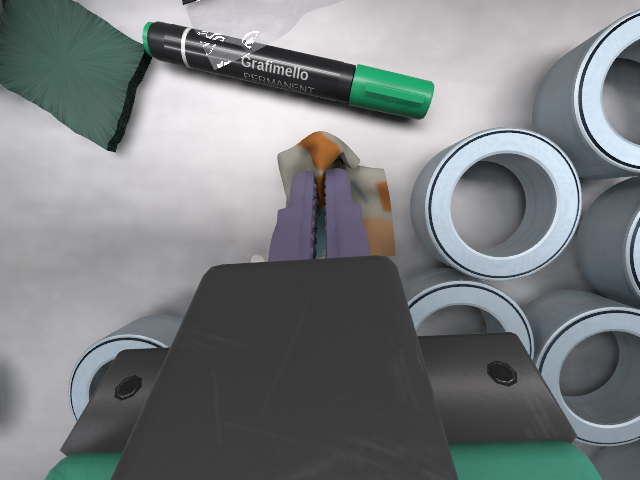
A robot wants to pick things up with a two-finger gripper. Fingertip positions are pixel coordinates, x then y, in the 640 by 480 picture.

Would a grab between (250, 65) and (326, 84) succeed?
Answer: No

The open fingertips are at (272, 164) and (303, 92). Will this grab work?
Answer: No

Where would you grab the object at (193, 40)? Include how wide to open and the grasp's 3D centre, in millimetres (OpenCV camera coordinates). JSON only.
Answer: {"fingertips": [[280, 115], [297, 34]], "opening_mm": 40, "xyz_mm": [-16, -84, 164]}

